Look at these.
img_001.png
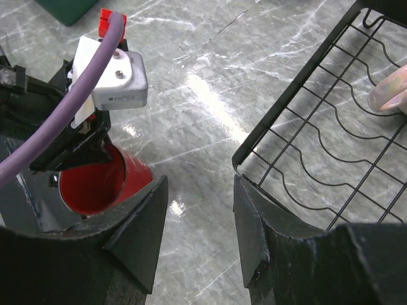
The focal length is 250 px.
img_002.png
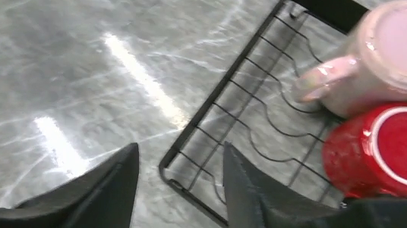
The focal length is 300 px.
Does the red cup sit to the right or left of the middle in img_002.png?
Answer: Right.
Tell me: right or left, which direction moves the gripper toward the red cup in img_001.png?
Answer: Left.
